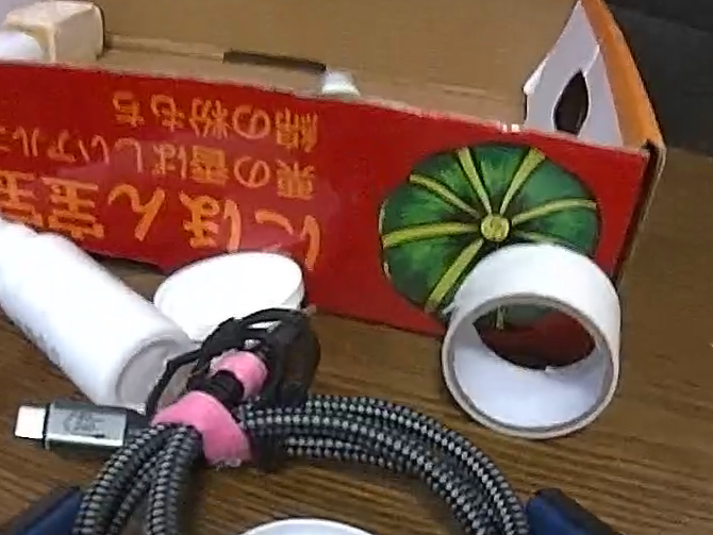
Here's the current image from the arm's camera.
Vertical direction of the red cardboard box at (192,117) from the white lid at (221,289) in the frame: up
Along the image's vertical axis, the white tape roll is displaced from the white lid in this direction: down.
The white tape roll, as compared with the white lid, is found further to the right in the image.
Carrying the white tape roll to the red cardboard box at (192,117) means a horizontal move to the left in the frame.
